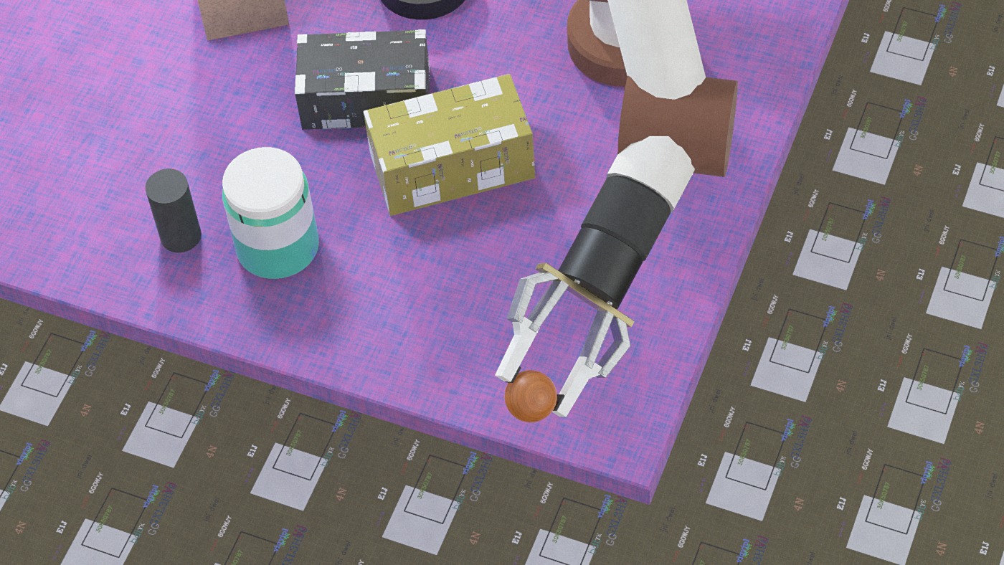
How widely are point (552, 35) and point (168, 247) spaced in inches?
16.83

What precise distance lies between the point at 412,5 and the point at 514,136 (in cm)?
22.8

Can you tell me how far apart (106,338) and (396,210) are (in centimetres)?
100.5

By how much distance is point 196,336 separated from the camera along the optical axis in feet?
6.729

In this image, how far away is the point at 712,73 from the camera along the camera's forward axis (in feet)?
7.177

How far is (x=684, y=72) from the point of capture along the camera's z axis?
1.885m

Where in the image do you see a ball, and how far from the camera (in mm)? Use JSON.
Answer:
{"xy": [531, 396], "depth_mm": 1844}

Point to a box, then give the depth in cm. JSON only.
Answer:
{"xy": [450, 144], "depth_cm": 206.8}

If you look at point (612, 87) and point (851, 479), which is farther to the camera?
point (851, 479)

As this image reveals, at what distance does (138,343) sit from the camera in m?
3.003

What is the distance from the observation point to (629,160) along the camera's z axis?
1890mm

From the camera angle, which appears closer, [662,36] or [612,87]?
[662,36]

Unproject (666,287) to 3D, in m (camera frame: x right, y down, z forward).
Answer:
(0.147, 0.004, 2.057)

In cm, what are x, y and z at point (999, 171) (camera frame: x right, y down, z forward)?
(66.8, -14.9, 309.0)

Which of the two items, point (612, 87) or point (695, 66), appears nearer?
point (695, 66)

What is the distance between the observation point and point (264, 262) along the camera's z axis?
2053 mm

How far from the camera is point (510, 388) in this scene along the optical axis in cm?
185.4

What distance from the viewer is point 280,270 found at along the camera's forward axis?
2064 mm

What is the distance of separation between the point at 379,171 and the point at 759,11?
0.416 metres
